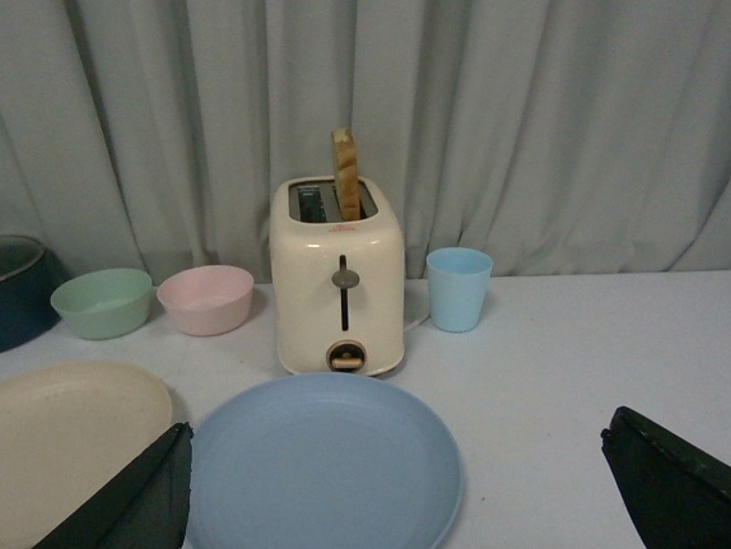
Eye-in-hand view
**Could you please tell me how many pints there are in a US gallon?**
There are 8 US pints in a US gallon.

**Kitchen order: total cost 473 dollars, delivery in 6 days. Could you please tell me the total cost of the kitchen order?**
473 dollars.

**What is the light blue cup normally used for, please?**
Holding drinks.

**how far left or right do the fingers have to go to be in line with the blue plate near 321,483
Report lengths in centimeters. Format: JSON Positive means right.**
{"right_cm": -2.1}

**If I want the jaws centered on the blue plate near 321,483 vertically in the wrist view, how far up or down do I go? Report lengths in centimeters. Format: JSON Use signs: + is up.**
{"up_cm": -26.2}

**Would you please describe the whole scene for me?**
A cream toaster with a slice of bread sticking out of it stands on a white surface in front of a grey curtain. Around it are a green bowl, a pink bowl, a light blue cup, a blue plate and a beige plate, with part of a dark blue container at the left edge. Two dark gripper fingers reach in from the lower sides.

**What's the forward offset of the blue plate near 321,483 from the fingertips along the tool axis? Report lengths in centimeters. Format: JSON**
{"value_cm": 21.5}

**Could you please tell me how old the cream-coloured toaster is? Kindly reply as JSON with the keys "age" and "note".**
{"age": null, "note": "The toaster's age can't be told from the photo."}

